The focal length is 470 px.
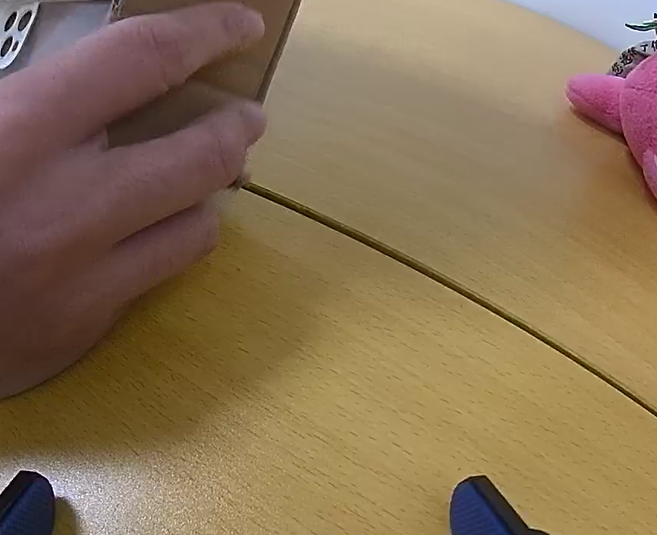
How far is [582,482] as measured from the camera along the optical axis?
12.1 centimetres

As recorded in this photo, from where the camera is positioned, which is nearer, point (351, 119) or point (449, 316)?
point (449, 316)

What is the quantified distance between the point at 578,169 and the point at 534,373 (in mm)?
174

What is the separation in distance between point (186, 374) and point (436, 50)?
0.36m

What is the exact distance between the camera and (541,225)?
0.684 feet

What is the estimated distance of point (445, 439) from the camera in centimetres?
12.6

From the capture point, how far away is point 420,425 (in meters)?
0.13

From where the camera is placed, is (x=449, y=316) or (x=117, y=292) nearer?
(x=117, y=292)

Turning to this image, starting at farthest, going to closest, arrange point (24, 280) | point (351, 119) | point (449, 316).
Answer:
point (351, 119) → point (449, 316) → point (24, 280)

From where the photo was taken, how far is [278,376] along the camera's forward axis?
133mm

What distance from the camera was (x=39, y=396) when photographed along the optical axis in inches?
4.57

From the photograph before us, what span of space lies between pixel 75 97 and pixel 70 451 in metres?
0.09

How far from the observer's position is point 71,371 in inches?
4.89

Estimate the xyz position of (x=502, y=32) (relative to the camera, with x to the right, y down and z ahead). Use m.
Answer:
(0.221, -0.289, 0.497)

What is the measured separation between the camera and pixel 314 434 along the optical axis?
0.12m

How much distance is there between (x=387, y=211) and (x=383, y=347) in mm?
69

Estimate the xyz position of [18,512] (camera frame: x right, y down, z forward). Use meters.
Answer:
(-0.065, 0.051, 0.073)

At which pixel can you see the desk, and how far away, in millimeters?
(324, 391), 132 millimeters
